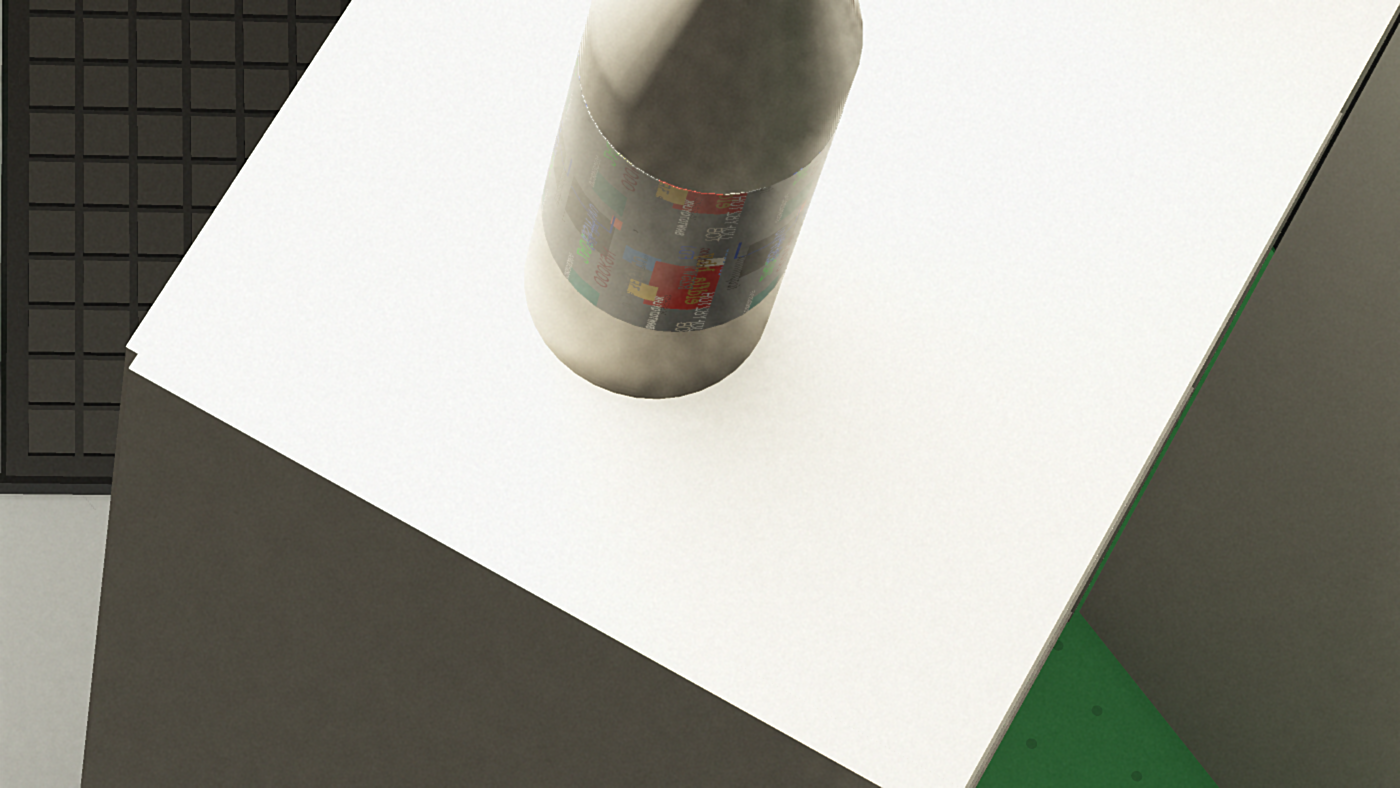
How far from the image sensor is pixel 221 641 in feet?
4.775

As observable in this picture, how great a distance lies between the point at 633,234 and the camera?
4.175ft

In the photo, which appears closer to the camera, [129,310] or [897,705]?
[897,705]

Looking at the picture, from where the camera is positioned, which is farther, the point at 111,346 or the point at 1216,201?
the point at 111,346

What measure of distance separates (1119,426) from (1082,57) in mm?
99

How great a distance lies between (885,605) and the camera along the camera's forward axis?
1.337 metres

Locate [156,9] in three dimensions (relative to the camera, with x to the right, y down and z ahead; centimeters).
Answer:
(-19.4, -13.8, 203.6)

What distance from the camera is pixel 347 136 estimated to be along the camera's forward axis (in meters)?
1.366

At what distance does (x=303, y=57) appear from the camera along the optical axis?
2.037 meters

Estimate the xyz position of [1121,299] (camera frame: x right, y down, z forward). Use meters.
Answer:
(0.102, -0.023, 1.377)

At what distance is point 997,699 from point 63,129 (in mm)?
761

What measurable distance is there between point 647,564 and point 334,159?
0.126 metres

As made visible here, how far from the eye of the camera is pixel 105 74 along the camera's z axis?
2024 millimetres

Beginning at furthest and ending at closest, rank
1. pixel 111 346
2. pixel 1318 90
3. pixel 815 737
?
1. pixel 111 346
2. pixel 1318 90
3. pixel 815 737

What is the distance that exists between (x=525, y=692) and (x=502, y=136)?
135 millimetres

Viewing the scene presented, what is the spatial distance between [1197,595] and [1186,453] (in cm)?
7.3

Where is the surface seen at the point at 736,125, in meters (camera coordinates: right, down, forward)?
(0.008, -0.058, 1.219)

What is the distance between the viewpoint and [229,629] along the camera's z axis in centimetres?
144.5

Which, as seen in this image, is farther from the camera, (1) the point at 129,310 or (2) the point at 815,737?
(1) the point at 129,310

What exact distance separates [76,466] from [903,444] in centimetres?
66.7

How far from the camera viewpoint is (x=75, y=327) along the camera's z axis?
78.23 inches

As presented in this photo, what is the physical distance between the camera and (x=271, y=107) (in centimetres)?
202.7

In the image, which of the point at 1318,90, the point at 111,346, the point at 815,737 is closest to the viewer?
the point at 815,737
